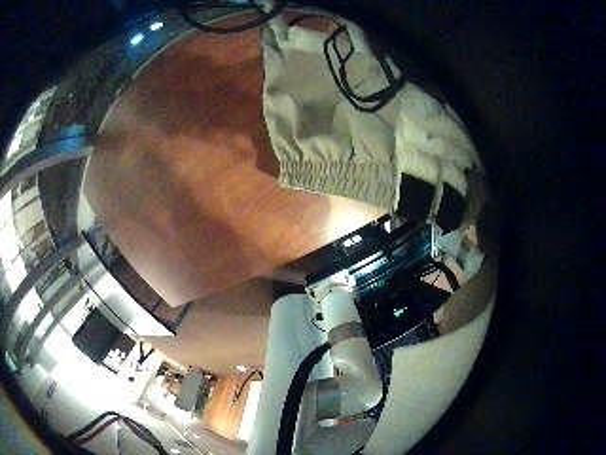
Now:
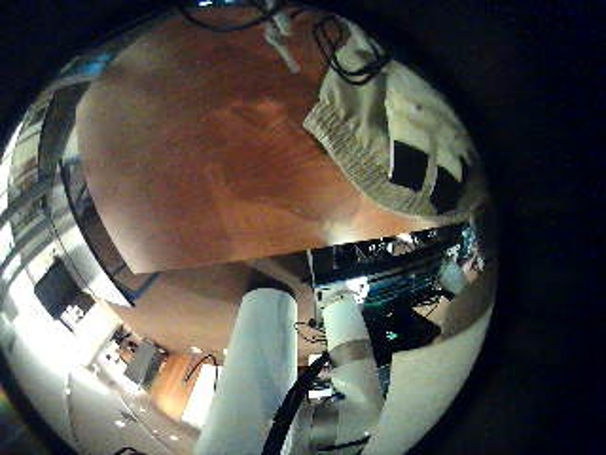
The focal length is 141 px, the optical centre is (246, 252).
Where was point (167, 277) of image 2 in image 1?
[201, 305]
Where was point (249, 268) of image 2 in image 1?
[269, 280]
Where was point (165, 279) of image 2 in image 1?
[199, 307]
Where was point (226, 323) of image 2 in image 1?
[262, 336]
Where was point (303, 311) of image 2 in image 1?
hidden
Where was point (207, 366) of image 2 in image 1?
[255, 383]
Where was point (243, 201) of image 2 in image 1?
[229, 248]
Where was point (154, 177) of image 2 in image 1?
[173, 244]
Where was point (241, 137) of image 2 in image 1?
[214, 213]
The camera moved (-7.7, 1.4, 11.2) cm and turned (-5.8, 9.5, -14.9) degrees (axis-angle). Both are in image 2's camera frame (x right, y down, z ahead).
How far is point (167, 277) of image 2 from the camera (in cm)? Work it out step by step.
Match in image 1: (201, 305)
Lens distortion: too large to triangulate
Depth by eye ~ 151.0 cm
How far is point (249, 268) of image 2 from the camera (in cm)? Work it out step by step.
Match in image 1: (269, 280)
Lens distortion: small
Without the rotation = (269, 280) rotated by (5.8, -9.5, 14.9) degrees = (240, 267)
Shift in x = 240 - 249 = -9 px, too small to triangulate
Depth by eye ~ 118.3 cm
